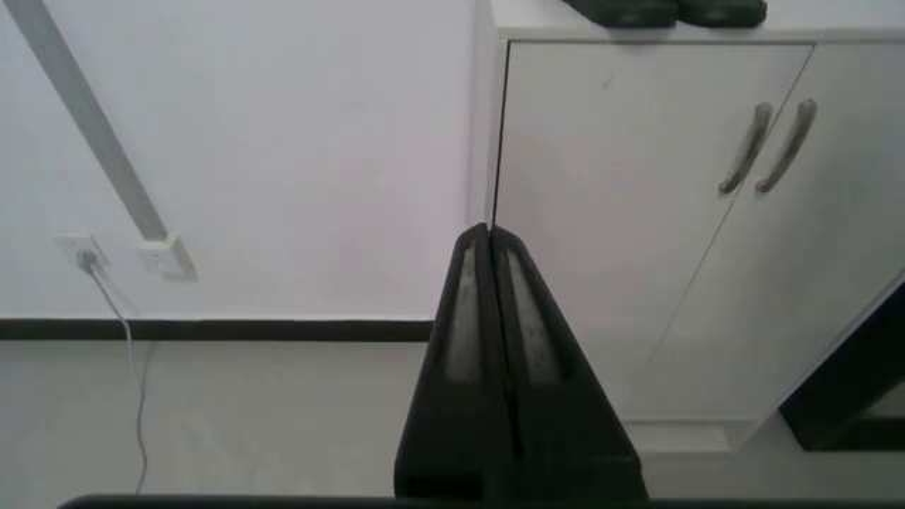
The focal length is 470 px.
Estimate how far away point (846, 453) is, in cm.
87.2
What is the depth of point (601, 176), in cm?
41.7
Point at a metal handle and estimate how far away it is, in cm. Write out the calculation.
Location: (806, 115)
Endpoints: (763, 193), (813, 101)
Apparent size = sqrt((813 - 763)**2 + (193 - 101)**2) = 105 px
Actual size ~ 8.6 cm
Depth = focal length * actual size / apparent size = 470 * 8.6 / 105 = 38.5 cm
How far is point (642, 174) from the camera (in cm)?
41.8
